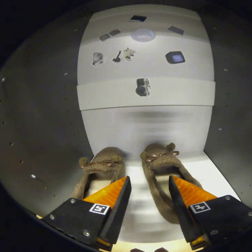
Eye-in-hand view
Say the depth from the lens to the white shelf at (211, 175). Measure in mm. 187
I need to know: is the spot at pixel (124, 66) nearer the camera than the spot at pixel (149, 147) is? Yep.
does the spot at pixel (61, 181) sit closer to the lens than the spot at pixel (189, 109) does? Yep.
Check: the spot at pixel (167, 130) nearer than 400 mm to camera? Yep.
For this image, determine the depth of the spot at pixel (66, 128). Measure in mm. 222
